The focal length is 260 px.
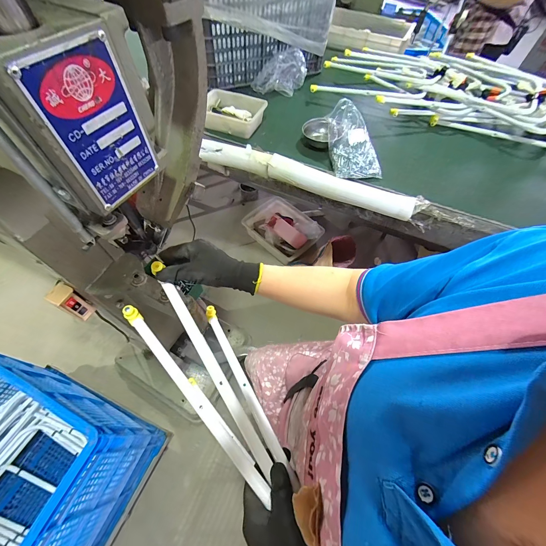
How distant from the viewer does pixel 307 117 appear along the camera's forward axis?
119.0 centimetres

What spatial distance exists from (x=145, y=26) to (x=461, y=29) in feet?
7.86

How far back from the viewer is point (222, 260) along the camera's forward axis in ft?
1.33

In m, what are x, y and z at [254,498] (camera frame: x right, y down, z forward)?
(-0.021, 0.264, 0.304)

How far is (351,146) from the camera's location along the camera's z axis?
2.945 ft

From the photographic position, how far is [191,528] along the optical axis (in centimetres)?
104.2

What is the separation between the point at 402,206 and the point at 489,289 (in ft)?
2.30

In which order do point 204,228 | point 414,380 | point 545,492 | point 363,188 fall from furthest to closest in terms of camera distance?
point 204,228
point 363,188
point 414,380
point 545,492

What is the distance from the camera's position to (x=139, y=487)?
1.07m

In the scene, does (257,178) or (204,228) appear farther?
(204,228)

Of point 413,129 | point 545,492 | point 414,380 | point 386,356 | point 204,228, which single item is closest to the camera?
point 545,492

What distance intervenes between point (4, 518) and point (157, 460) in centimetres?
54.2

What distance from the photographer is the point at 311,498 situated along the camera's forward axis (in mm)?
232

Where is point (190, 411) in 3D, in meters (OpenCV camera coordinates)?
(-0.380, 0.635, 1.195)

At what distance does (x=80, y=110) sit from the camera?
18.5 centimetres

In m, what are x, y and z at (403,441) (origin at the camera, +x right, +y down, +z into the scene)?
(0.091, 0.117, 0.181)

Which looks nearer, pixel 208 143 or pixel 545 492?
pixel 545 492

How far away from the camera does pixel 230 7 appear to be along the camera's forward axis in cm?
94.0

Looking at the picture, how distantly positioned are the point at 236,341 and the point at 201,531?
75.5cm

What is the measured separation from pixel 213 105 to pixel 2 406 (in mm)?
1448

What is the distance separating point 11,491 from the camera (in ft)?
3.30

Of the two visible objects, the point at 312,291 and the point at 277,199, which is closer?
the point at 312,291

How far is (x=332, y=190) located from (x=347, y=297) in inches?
22.30
